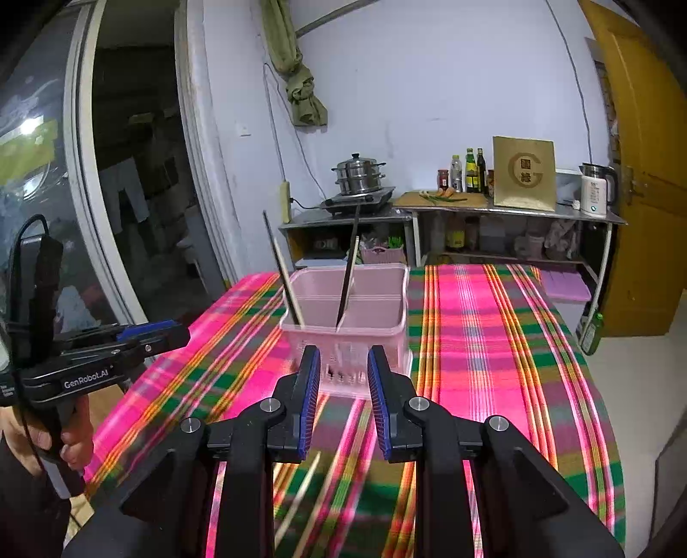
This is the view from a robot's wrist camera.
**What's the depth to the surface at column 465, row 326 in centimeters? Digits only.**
40

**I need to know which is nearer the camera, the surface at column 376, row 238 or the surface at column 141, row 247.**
surface at column 376, row 238

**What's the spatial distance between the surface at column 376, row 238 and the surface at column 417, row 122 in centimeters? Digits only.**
76

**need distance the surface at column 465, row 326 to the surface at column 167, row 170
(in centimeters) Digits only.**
318

